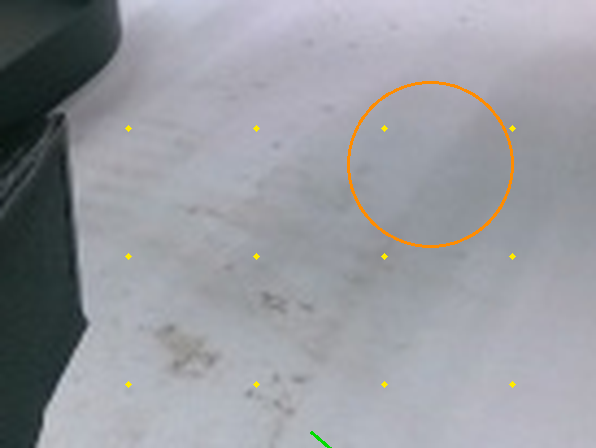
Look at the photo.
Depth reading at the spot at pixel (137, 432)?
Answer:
Depth: 234 mm.
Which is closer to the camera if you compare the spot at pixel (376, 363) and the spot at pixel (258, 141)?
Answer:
The spot at pixel (376, 363) is the nearer one.
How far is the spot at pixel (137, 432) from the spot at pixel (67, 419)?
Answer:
approx 18 mm
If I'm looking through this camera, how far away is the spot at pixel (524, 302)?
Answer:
That's 275 mm.
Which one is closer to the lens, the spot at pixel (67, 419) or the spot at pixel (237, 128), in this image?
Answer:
Looks like the spot at pixel (67, 419).
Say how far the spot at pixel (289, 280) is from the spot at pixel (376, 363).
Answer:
~41 mm
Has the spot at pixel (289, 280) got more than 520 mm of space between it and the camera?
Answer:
no
